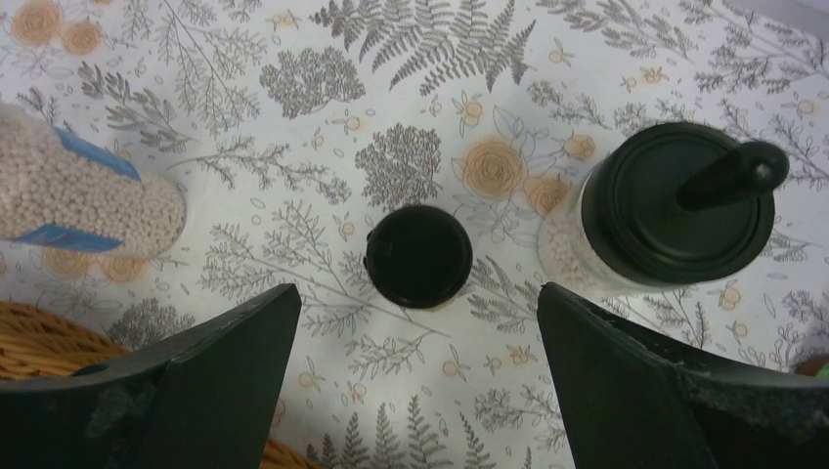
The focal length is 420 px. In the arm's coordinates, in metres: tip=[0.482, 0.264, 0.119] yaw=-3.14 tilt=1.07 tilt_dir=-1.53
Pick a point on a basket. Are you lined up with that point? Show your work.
Basket: at (50, 346)
Spot straight below the gripper: (418, 293)
Offset right in the picture ≈ -0.197 m
Offset up in the picture ≈ -0.024 m
Picture right, in the arm's axes = (cos(yaw), sin(yaw)) = (cos(-3.14), sin(-3.14)) = (-1.000, -0.002)
Picture up, in the arm's axes = (-sin(yaw), cos(yaw)) = (0.002, -1.000)
Move = offset right × picture right + offset up × picture up = -0.197 × (-1.000, -0.002) + (-0.024) × (0.002, -1.000) = (0.197, 0.024) m
New position = tip + move = (0.482, 0.264) + (0.197, 0.024) = (0.679, 0.288) m
Distance to move = √(0.197² + 0.024²) = 0.198 m
Lined up (within 0.02 m)? 0.198 ≥ 0.02, so no
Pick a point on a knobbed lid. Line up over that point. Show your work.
Knobbed lid: at (677, 202)
Spot straight below the gripper: (418, 293)
Offset right in the picture ≈ 0.094 m
Offset up in the picture ≈ 0.030 m
Picture right, in the arm's axes = (cos(yaw), sin(yaw)) = (cos(-3.14), sin(-3.14)) = (-1.000, -0.002)
Picture up, in the arm's axes = (-sin(yaw), cos(yaw)) = (0.002, -1.000)
Move = offset right × picture right + offset up × picture up = 0.094 × (-1.000, -0.002) + 0.030 × (0.002, -1.000) = (-0.094, -0.030) m
New position = tip + move = (0.482, 0.264) + (-0.094, -0.030) = (0.388, 0.234) m
Distance to move = √((-0.094)² + (-0.030)²) = 0.099 m
Lined up before the move (within 0.02 m)? 0.099 ≥ 0.02, so no
